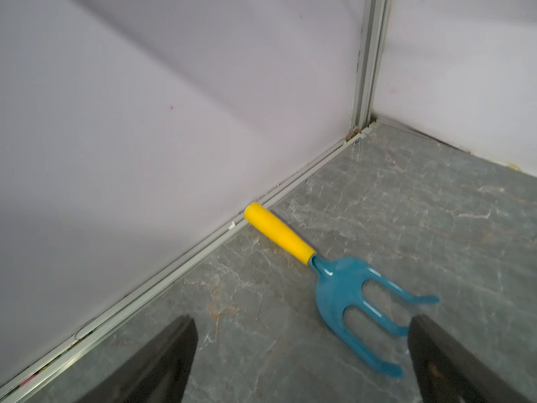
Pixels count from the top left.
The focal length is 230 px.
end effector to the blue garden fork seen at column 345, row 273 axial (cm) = 11.1
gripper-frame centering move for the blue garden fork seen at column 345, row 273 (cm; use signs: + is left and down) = -4.8, 7.9
